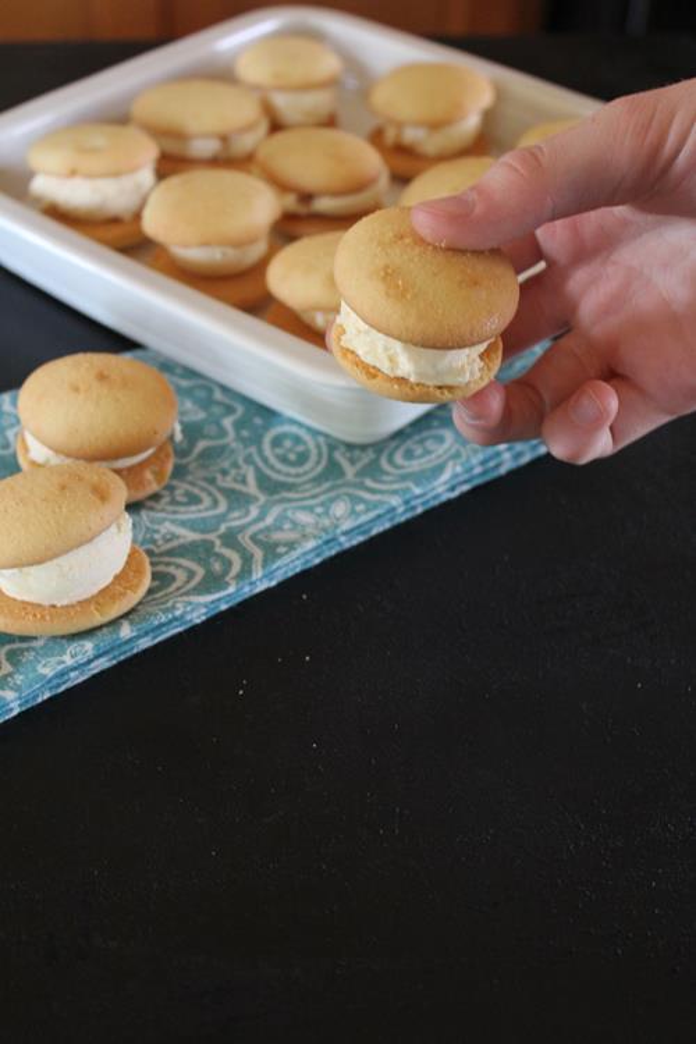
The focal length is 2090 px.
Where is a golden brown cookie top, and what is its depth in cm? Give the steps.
Pixel: (318, 160)
Edge pixels: (254, 155), (383, 166)
Size in pixels = sqrt((383 - 254)^2 + (166 - 155)^2) = 129 px
Physical size: about 5.6 cm
Depth = focal length * physical size / size in pixels = 2090 * 5.6 / 129 = 90.7 cm
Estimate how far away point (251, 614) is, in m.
0.696
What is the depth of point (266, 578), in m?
0.702
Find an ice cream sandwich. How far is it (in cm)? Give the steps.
Pixel: (419, 311)
Edge pixels: (341, 240), (492, 377)
Size in pixels = sqrt((492 - 341)^2 + (377 - 240)^2) = 204 px
Physical size: about 6.2 cm
Depth = focal length * physical size / size in pixels = 2090 * 6.2 / 204 = 63.5 cm
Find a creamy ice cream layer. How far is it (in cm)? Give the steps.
Pixel: (409, 354)
Edge pixels: (344, 336), (479, 375)
Size in pixels = sqrt((479 - 344)^2 + (375 - 336)^2) = 141 px
Physical size: about 4.4 cm
Depth = focal length * physical size / size in pixels = 2090 * 4.4 / 141 = 65.2 cm
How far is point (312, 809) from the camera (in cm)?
63.0
